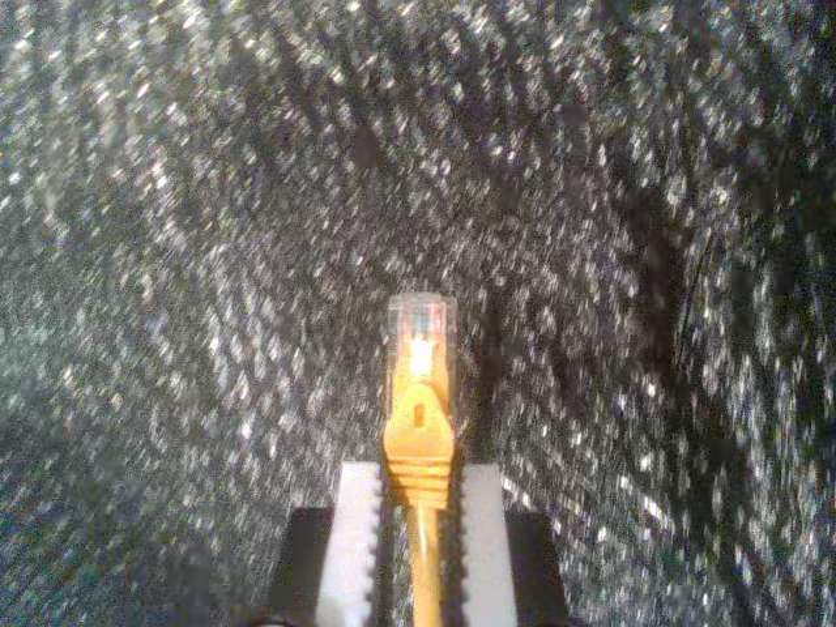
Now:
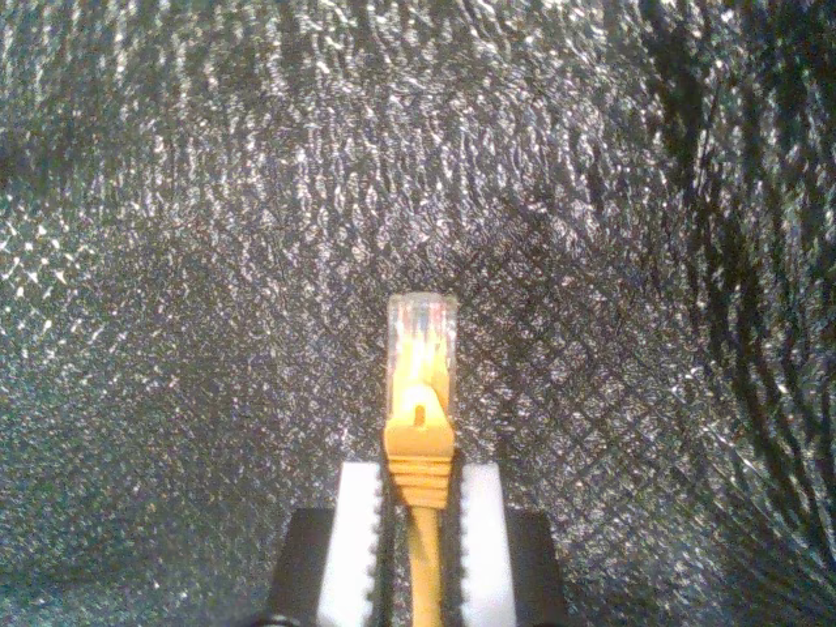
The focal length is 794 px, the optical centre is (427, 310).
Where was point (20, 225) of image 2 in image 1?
out of view
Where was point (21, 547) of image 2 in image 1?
out of view
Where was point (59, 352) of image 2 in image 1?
out of view
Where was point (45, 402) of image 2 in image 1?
out of view
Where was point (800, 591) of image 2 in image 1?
out of view
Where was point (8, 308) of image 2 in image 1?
out of view
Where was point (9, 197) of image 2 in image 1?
out of view
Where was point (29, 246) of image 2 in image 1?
out of view
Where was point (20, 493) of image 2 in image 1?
out of view
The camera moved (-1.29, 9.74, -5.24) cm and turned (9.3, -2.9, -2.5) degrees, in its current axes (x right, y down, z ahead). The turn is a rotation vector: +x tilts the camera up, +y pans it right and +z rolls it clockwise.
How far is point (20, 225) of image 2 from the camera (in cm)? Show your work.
Same point in image 1: out of view, so can't triangulate
Depth ≈ 32.4 cm
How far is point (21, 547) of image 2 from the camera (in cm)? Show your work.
Same point in image 1: out of view, so can't triangulate
Depth ≈ 33.7 cm
